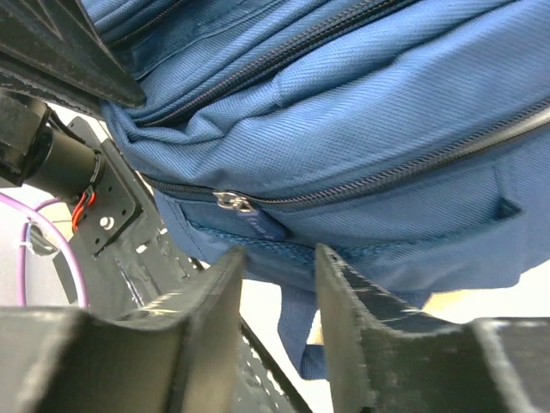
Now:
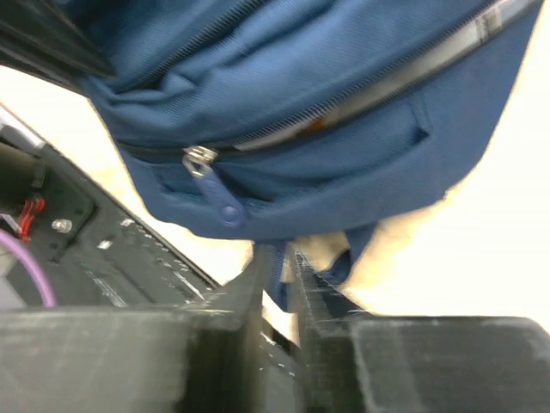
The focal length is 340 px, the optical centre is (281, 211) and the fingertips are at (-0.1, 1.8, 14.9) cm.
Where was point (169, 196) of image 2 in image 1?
[197, 232]
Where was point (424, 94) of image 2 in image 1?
[514, 158]
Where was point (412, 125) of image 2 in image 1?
[494, 193]
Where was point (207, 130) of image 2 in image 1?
[229, 184]
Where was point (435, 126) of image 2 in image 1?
[523, 198]
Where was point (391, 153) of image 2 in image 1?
[463, 224]
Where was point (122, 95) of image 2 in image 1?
[142, 130]
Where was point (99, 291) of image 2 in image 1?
[127, 293]
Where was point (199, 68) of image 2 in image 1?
[228, 114]
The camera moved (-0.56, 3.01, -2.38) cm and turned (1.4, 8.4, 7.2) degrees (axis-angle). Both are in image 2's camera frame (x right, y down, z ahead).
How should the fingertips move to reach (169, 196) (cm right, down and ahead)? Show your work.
In image 1: (197, 232)
Lens distortion: small
Corrected for the turn = (197, 232) rotated by (-1.4, -8.4, -7.2) degrees = (146, 256)
Parallax in y = 256 - 196 = 60 px
Pixels from centre = 256 - 211 = 45 px
Depth = (focal length · move down - pixels from centre · move ahead) / parallax = (340 · 3.01 - 45 · (-2.38)) / 60 = (1023.4 - (-107.1)) / 60 = 1130.5 / 60 = 18.8 cm
Right of the camera = (x - centre x) · depth / focal length = (169 - 281) · 18.8 / 340 = -6.2 cm
Down from the camera = (y - centre y) · depth / focal length = (196 - 211) · 18.8 / 340 = -0.8 cm
From the fingertips = (right, down, depth) - fingertips = (-6.2, -0.8, 18.8) - (-0.1, 1.8, 14.9) = (-6.1, -2.6, 3.9) cm
Is that point where the fingertips would close? no
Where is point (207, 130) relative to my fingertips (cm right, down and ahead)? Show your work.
In image 1: (229, 184)
Lens distortion: small
Corrected for the turn = (229, 184) rotated by (-1.4, -8.4, -7.2) degrees = (174, 202)
Parallax in y = 202 - 130 = 72 px
Pixels from centre = 202 - 211 = -9 px
Depth = (focal length · move down - pixels from centre · move ahead) / parallax = (340 · 3.01 - (-9) · (-2.38)) / 72 = (1023.4 - 21.42) / 72 = 1001.98 / 72 = 13.9 cm
Right of the camera = (x - centre x) · depth / focal length = (207 - 281) · 13.9 / 340 = -3.0 cm
Down from the camera = (y - centre y) · depth / focal length = (130 - 211) · 13.9 / 340 = -3.3 cm
From the fingertips = (right, down, depth) - fingertips = (-3.0, -3.3, 13.9) - (-0.1, 1.8, 14.9) = (-2.9, -5.1, -1.0) cm
Is that point where the fingertips would close? no
